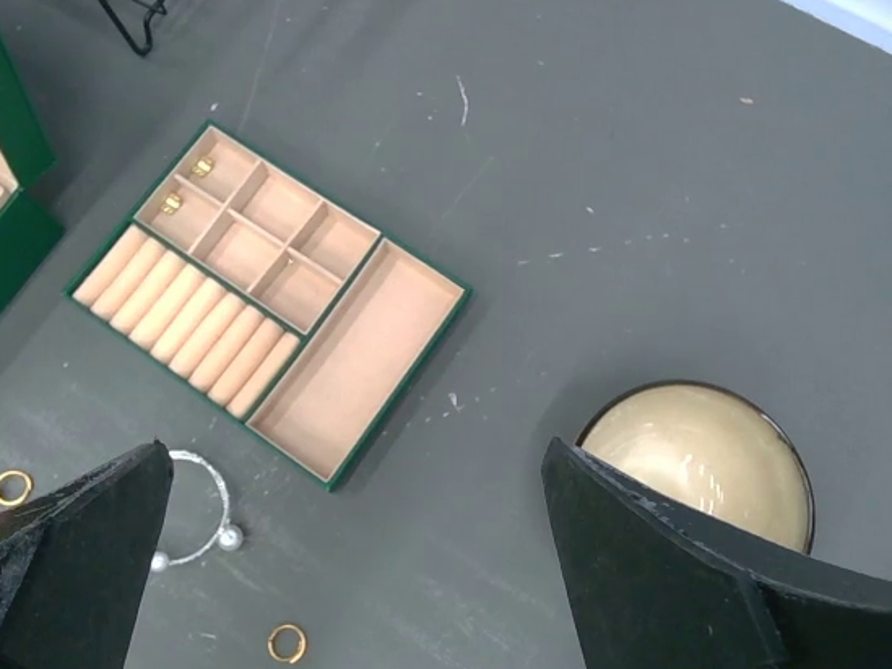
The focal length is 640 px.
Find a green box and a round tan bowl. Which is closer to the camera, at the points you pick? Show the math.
Green box: pixel (298, 317), depth: about 41.9 cm
Round tan bowl: pixel (694, 440), depth: about 36.8 cm
Compare the depths: 36.8 < 41.9
Answer: round tan bowl
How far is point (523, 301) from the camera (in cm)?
42.4
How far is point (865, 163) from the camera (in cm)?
44.2
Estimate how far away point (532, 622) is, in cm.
38.0
